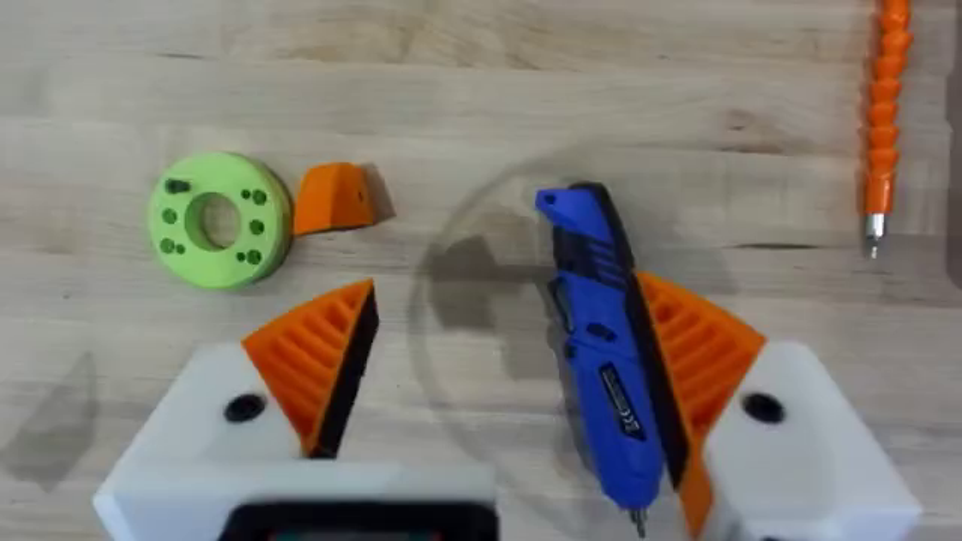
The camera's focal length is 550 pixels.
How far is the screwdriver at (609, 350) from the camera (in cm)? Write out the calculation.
Physical span ~ 19.7 cm
Edge pixels: (562, 188), (653, 500)
Span in the image = sqrt((653 - 562)**2 + (500 - 188)**2) = 325 px
Distance = focal length * physical span / span in the image = 550 * 19.7 / 325 = 33.3 cm
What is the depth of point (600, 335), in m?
0.327
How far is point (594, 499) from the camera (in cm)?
37.7
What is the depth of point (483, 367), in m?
0.372
